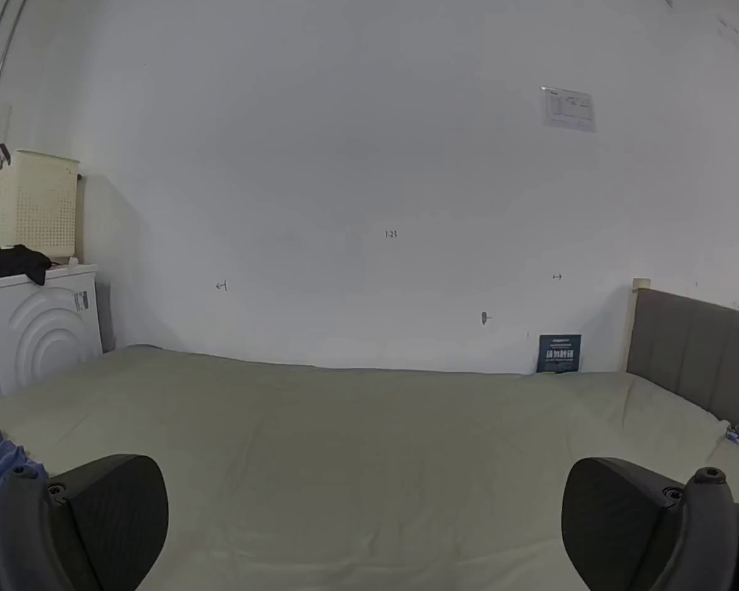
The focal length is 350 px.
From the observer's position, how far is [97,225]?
1321 mm

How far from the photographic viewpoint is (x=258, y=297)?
1.284 meters

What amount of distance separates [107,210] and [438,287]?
4.905ft

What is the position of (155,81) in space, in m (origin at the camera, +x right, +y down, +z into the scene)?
(-0.962, -0.962, 1.205)

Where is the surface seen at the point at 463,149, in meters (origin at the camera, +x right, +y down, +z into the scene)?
(0.331, -0.513, 1.146)

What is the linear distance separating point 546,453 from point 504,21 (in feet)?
4.860

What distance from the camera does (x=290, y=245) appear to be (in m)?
1.247

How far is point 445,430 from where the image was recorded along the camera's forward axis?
2.530 ft

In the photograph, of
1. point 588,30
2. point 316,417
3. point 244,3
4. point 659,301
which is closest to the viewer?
point 316,417

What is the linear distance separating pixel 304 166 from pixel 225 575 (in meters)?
1.201

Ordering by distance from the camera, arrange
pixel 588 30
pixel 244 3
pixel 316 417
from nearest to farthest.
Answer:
pixel 316 417, pixel 588 30, pixel 244 3

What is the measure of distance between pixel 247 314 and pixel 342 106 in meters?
0.857

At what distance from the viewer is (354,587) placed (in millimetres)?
353

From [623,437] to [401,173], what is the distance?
104.4cm

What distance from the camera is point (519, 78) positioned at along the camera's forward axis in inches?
42.71

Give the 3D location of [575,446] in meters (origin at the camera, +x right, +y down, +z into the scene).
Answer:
(0.455, 0.333, 0.647)

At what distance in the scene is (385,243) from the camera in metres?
1.216

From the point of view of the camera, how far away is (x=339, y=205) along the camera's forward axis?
1.213 m

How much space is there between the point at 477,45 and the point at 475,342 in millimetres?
1130

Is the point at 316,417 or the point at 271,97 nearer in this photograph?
the point at 316,417

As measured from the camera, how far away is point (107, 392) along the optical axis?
81.5cm

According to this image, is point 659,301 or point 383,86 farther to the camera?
point 383,86
